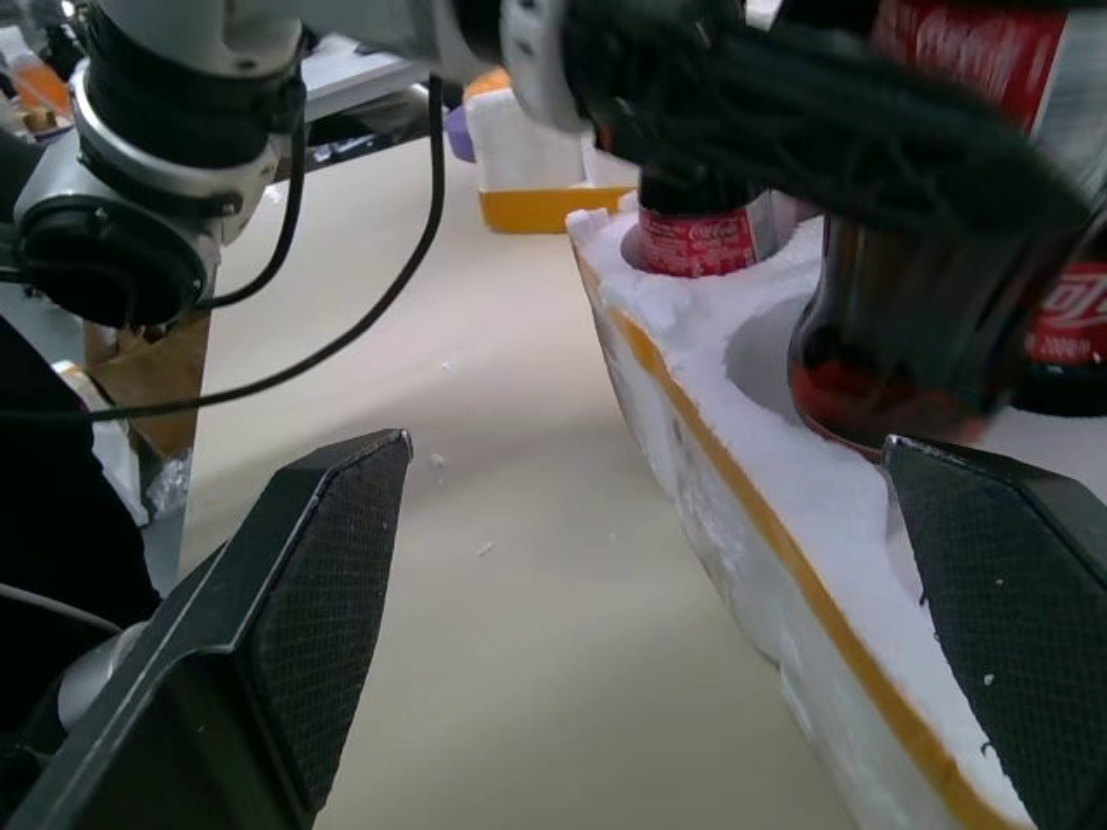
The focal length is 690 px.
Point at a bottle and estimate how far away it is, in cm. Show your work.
Position in the image: (704, 223)
Edges: (639, 221), (773, 229)
Span in pixels = sqrt((773 - 639)**2 + (229 - 221)**2) = 134 px
True span ~ 4.8 cm
Depth = focal length * true span / span in pixels = 690 * 4.8 / 134 = 24.7 cm
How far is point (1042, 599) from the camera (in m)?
0.07
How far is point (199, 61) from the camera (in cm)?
21.0
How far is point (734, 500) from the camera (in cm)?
18.6
